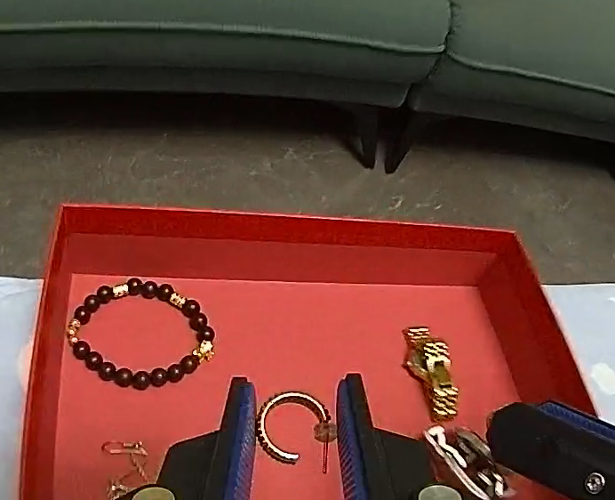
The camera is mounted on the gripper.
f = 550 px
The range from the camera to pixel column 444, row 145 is 1141 millimeters.
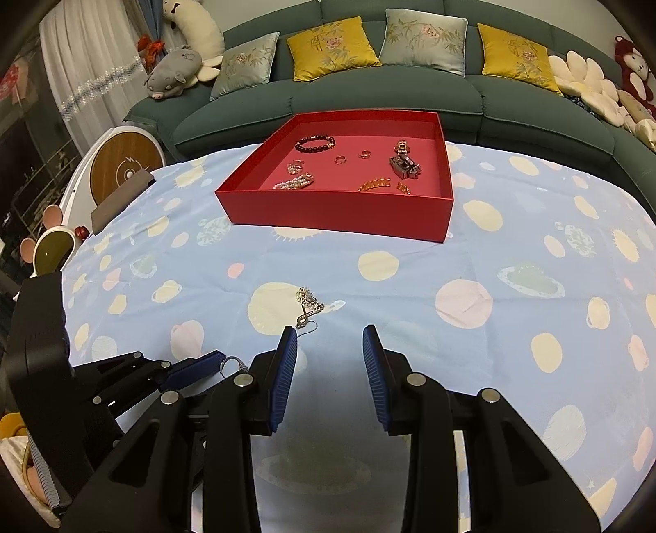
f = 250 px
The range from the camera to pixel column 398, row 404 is 70 millimeters.
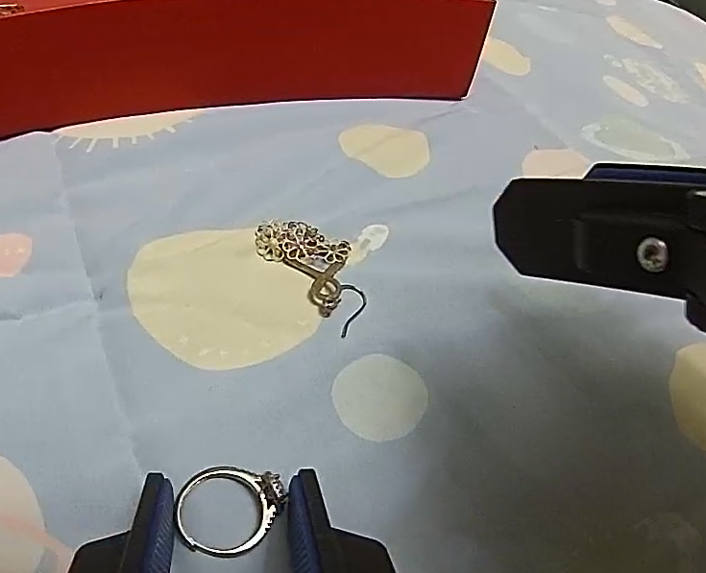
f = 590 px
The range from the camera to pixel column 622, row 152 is 265 millimeters.
